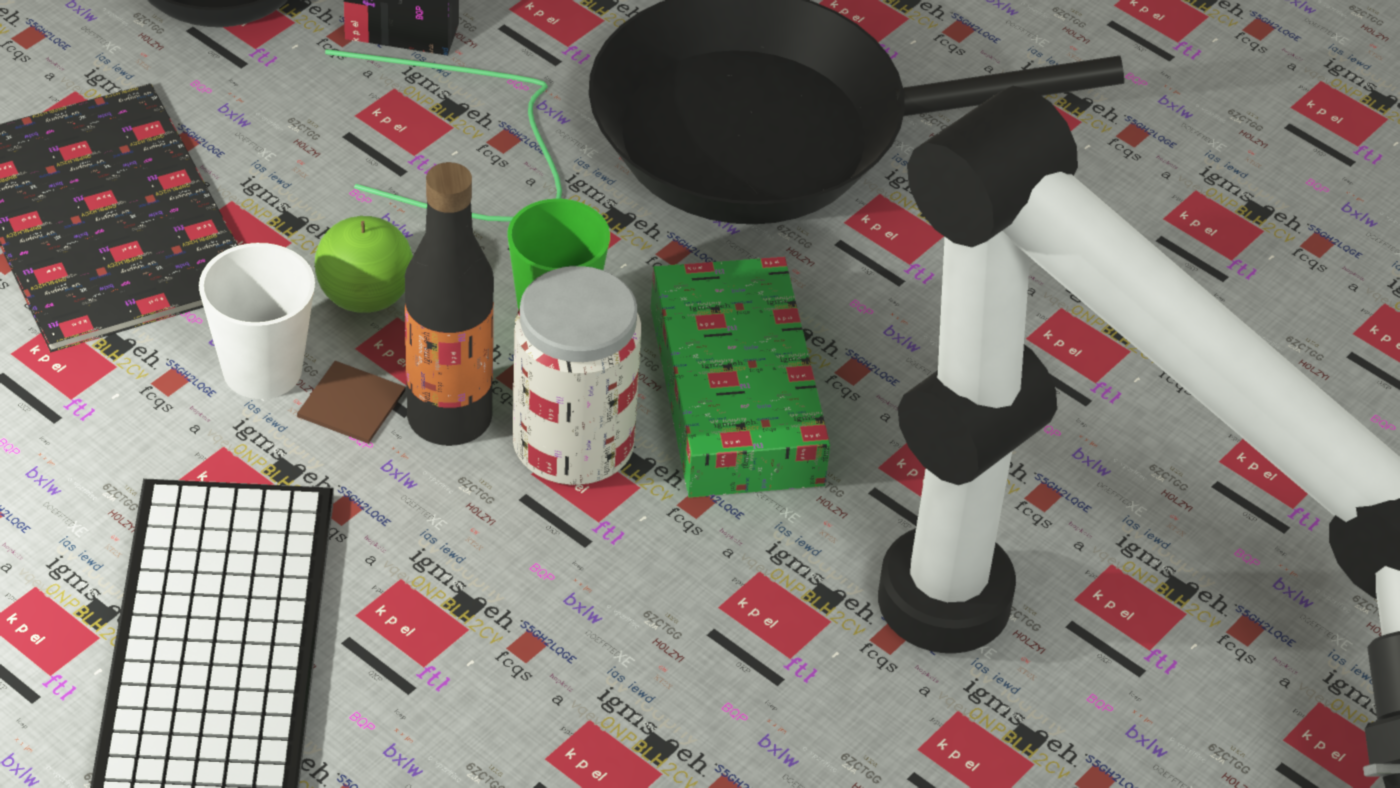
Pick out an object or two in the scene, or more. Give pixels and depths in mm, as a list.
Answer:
- jar (576, 375): 2226 mm
- book (105, 217): 2452 mm

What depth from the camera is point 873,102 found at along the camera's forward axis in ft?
8.418

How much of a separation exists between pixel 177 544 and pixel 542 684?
0.872 ft

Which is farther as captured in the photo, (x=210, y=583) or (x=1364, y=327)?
(x=1364, y=327)

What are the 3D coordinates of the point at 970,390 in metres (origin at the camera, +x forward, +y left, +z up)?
(2.070, -0.168, 0.002)

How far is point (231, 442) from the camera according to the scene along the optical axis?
2.325 meters

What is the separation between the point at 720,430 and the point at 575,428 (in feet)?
0.339

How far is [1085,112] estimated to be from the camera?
102.34 inches

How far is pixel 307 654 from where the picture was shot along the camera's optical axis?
7.175ft

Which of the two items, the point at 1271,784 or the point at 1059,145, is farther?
the point at 1271,784

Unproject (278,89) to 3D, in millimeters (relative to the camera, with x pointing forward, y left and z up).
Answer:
(2568, 324, 234)

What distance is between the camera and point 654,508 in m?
2.305

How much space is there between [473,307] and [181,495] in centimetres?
23.9

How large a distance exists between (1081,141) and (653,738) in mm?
666

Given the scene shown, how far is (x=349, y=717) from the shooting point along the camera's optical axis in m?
2.172

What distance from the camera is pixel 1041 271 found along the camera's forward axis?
97.63 inches

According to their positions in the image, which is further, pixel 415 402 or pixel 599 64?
pixel 599 64

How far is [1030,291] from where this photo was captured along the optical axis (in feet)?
8.088
